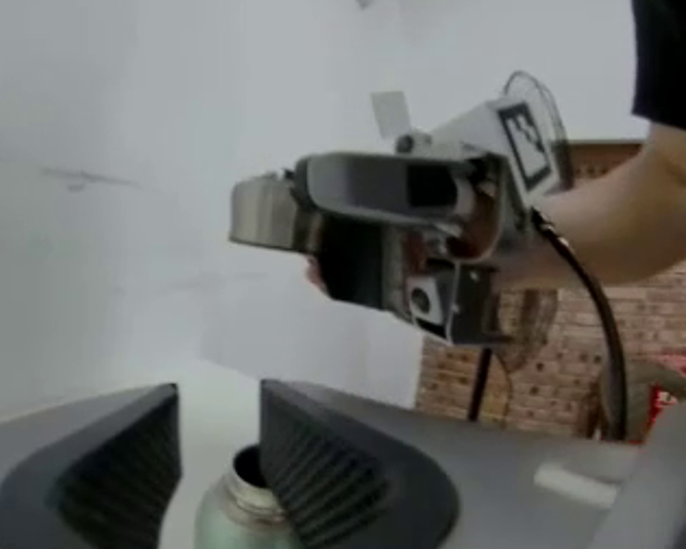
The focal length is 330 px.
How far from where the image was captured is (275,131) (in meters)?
0.681

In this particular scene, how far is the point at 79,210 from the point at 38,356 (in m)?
0.187

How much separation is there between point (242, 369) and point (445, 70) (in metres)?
1.443

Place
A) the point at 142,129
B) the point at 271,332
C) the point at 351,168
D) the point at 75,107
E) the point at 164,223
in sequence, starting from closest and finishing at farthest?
the point at 351,168
the point at 75,107
the point at 142,129
the point at 164,223
the point at 271,332

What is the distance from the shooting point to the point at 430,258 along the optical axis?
0.214m

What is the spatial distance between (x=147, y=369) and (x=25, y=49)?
46.8 cm

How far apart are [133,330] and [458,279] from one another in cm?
40.8

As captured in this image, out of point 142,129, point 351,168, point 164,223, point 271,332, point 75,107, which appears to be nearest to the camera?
point 351,168

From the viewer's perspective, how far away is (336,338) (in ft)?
3.720

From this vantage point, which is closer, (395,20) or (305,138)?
(305,138)

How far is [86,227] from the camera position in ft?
0.999

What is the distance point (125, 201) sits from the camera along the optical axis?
35.4 centimetres

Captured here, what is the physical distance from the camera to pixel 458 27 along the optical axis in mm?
1316

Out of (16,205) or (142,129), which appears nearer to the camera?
(16,205)

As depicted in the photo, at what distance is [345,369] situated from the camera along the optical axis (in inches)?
49.39

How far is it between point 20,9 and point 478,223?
1.574 ft

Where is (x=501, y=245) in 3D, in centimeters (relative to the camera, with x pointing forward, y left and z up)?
(18.5, -8.6, 1.4)

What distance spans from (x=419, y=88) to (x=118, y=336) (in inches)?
59.15

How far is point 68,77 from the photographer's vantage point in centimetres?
24.5

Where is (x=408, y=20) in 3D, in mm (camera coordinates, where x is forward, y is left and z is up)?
(1367, -400, 1156)

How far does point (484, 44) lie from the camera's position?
4.260ft

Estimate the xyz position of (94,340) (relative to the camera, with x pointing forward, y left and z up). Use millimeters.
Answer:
(337, 305, -98)

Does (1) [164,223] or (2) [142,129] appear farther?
(1) [164,223]
